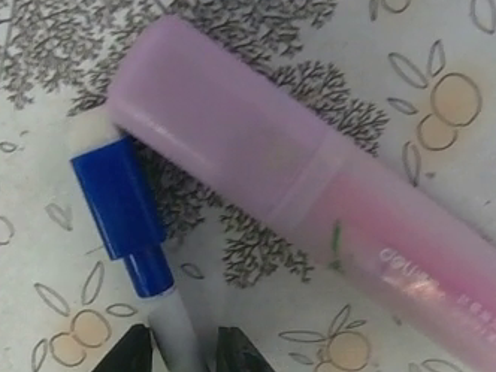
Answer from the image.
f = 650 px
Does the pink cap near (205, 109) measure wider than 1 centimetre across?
Yes.
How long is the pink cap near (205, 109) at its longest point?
~4.4 centimetres.
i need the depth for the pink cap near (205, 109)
~12.3 centimetres.
